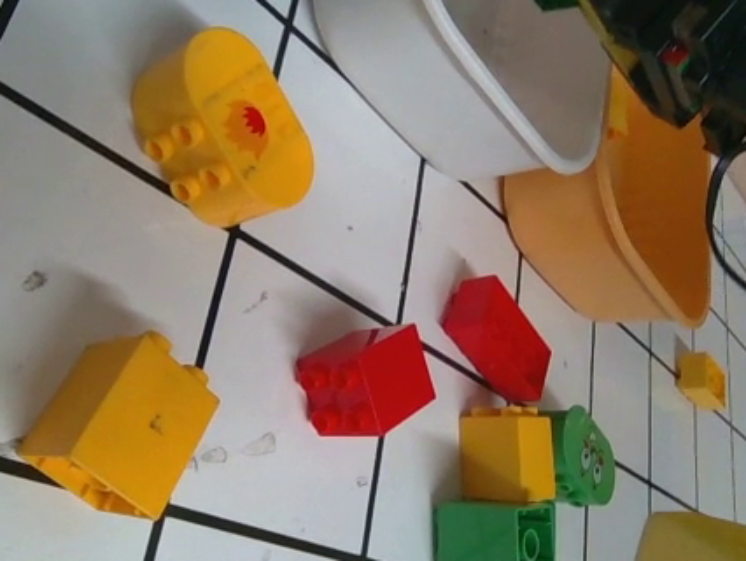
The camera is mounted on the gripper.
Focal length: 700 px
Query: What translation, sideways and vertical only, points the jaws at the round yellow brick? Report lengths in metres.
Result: Just 0.022 metres to the left and 0.021 metres up.
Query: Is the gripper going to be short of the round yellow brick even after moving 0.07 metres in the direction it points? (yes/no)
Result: yes
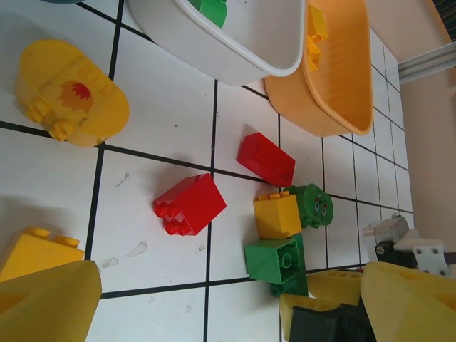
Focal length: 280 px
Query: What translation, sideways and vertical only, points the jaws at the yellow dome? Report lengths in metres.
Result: Just 0.090 metres to the left and 0.042 metres up.
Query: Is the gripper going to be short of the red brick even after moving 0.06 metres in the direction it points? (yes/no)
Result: yes
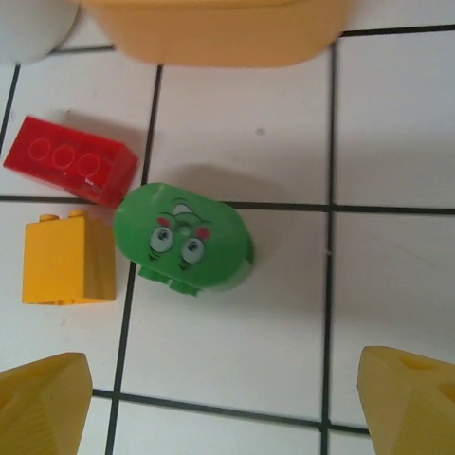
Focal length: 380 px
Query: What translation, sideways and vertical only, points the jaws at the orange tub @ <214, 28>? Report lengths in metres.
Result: Just 0.002 metres to the left and 0.079 metres up.
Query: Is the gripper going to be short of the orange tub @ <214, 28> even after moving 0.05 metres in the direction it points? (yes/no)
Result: yes
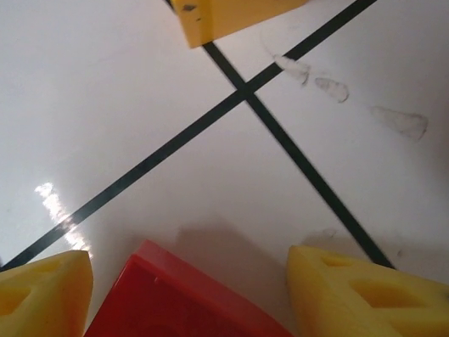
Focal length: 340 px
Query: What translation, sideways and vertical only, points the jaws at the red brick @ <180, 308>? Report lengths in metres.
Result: Just 0.002 metres to the left and 0.001 metres down.
